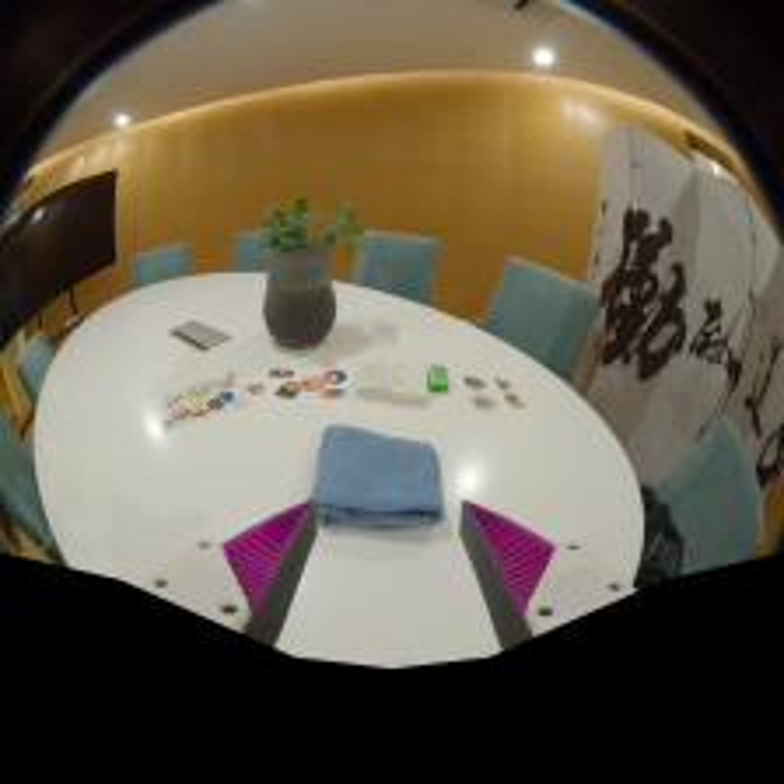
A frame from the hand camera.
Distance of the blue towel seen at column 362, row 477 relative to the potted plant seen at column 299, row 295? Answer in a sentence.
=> The 3D distance between the potted plant seen at column 299, row 295 and the blue towel seen at column 362, row 477 comes to 49.5 centimeters.
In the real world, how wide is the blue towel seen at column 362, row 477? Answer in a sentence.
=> The blue towel seen at column 362, row 477 is approximately 17.6 centimeters in width.
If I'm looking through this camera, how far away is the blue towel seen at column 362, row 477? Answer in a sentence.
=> The distance from the camera to the blue towel seen at column 362, row 477 is 42.4 centimeters.
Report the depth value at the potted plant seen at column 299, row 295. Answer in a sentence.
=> Seen from the camera, the potted plant seen at column 299, row 295 lies at a depth of 70.9 centimeters.
